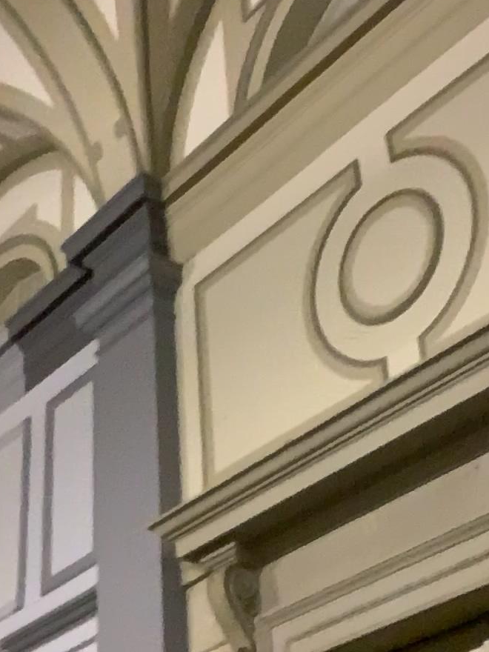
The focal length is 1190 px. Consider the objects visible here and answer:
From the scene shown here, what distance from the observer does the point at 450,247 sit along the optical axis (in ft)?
15.9

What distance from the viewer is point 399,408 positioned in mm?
4358

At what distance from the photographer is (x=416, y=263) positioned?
500cm

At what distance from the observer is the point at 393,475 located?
15.0ft
